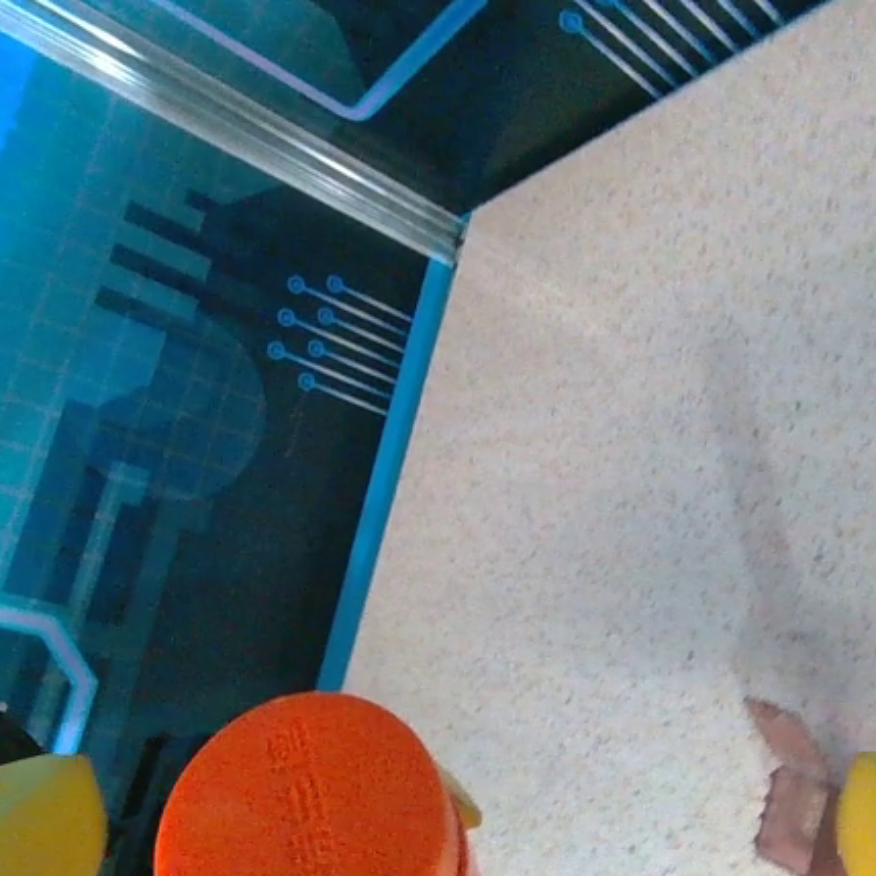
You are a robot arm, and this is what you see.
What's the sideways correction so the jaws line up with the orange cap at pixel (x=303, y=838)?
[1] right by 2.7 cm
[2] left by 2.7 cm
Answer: 2
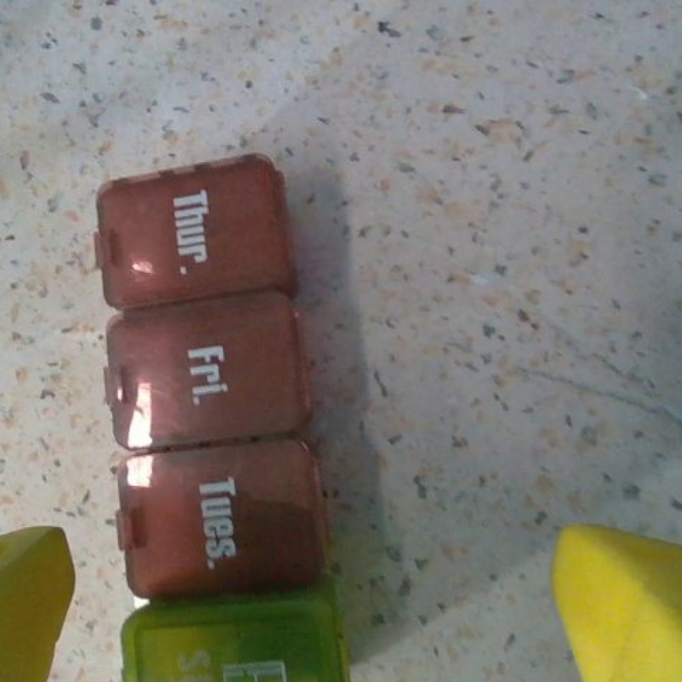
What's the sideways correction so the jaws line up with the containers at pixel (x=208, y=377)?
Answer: Left by 2.0 cm
